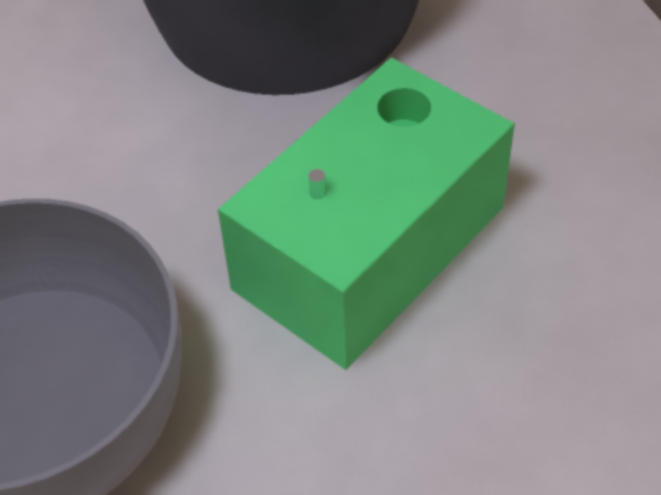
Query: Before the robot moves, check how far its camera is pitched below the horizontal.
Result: about 52°
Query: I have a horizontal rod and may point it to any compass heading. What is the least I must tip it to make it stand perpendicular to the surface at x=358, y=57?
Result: about 14°
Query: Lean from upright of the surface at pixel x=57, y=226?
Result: about 4°
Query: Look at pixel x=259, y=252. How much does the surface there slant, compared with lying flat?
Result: about 90°
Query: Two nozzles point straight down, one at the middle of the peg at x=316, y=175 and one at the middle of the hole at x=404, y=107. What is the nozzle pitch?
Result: about 2 inches
